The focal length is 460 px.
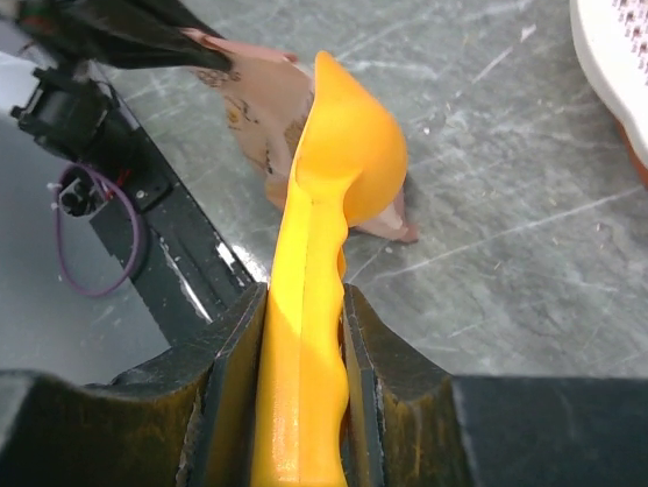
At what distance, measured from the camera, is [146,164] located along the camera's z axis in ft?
1.93

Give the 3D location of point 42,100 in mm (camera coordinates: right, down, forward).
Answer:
(-292, -148, 465)

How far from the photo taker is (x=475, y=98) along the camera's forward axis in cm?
50.6

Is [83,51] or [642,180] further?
[642,180]

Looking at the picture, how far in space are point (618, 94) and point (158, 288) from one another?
1.625 ft

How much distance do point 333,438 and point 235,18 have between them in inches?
25.52

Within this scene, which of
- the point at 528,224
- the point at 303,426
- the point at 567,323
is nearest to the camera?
the point at 303,426

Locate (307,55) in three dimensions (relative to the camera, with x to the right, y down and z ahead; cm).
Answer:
(-2.1, -24.1, 58.0)

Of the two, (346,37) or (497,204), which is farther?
(346,37)

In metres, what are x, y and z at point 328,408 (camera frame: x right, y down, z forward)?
(0.001, 0.037, 0.104)

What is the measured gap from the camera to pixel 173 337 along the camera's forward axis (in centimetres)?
51.6

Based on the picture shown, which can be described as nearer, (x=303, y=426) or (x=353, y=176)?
(x=303, y=426)

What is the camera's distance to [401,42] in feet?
1.80

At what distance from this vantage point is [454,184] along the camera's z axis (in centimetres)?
48.7

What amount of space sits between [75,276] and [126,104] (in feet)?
0.81

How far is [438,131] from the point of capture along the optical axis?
0.51 metres

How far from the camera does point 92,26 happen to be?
0.23m

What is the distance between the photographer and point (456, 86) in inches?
20.33

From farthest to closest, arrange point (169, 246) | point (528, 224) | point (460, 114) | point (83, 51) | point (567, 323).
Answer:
1. point (169, 246)
2. point (460, 114)
3. point (528, 224)
4. point (567, 323)
5. point (83, 51)

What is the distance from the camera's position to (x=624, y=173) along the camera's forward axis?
44.7 centimetres

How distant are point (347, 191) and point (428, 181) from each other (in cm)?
34.9

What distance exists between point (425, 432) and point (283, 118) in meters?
0.30

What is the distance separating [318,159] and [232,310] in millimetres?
75
